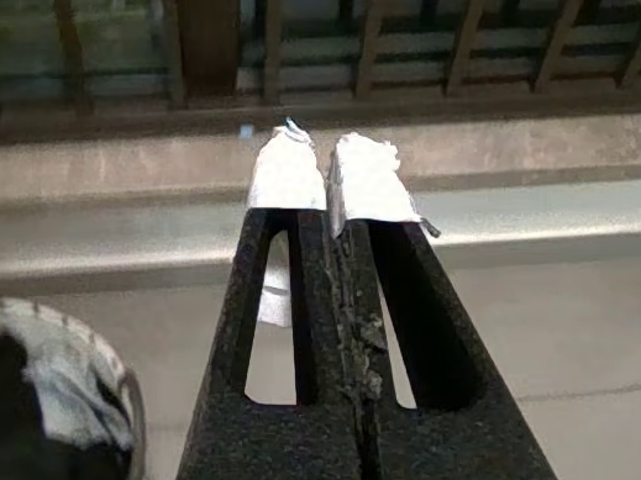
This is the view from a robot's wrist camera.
The surface at column 587, row 75 and the surface at column 605, row 260 differ in depth, and the closer of them is the surface at column 587, row 75.
Looking through the camera, the surface at column 467, row 144 is about 1.11 metres away.
Measured from the camera, the surface at column 194, row 69 is 1.04 metres away.
The surface at column 621, row 415 lies at roughly 1.18 metres from the camera.
